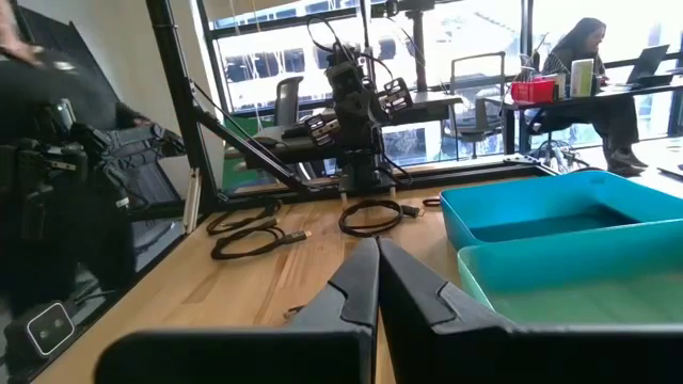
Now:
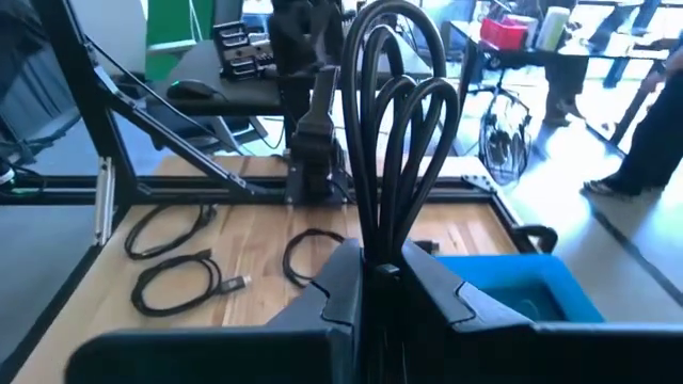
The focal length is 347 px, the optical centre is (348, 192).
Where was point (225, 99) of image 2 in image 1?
[286, 146]
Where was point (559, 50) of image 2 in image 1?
[596, 94]
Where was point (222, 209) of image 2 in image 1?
[286, 206]
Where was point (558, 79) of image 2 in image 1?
[608, 127]
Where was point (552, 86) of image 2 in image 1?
[605, 139]
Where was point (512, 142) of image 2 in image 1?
hidden
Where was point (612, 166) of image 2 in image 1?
out of view
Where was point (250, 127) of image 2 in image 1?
hidden
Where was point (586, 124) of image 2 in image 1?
[659, 169]
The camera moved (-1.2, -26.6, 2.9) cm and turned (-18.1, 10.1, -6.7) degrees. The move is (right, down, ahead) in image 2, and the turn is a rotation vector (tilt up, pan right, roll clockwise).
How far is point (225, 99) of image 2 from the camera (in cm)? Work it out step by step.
Match in image 1: (286, 146)
Lens distortion: small
With the camera's turn undone = (286, 146) rotated by (18.1, -10.1, 6.7) degrees = (223, 7)
Parallax in y = 7 − 99 = -92 px
Pixels from centre = 7 − 192 = -185 px
Depth = (focal length × move down − pixels from centre × move ahead) ÷ parallax = (347 × (-26.6) − (-185) × 2.9) ÷ (-92) = (-9230.2 − (-536.5)) ÷ (-92) = -8693.7 ÷ (-92) = 94.5 cm
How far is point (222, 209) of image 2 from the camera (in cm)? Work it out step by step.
Match in image 1: (286, 206)
Lens distortion: small
With the camera's turn undone = (286, 206) rotated by (18.1, -10.1, 6.7) degrees = (221, 80)
Parallax in y = 80 − 209 = -129 px
Pixels from centre = 80 − 192 = -112 px
Depth = (focal length × move down − pixels from centre × move ahead) ÷ parallax = (347 × (-26.6) − (-112) × 2.9) ÷ (-129) = (-9230.2 − (-324.8)) ÷ (-129) = -8905.4 ÷ (-129) = 69.0 cm
